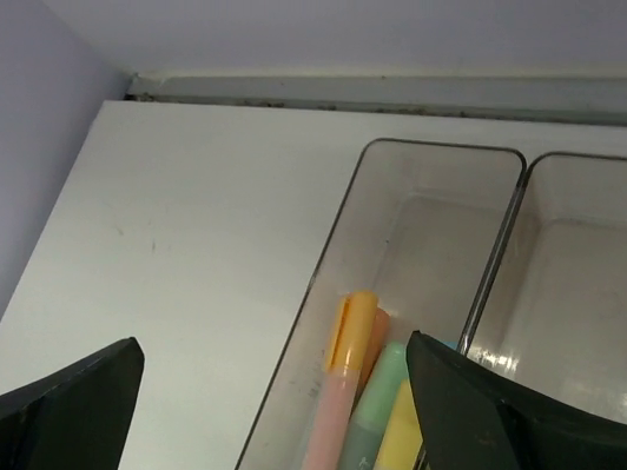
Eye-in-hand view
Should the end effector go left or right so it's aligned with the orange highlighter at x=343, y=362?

right

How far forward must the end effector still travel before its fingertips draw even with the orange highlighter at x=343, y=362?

around 4 centimeters

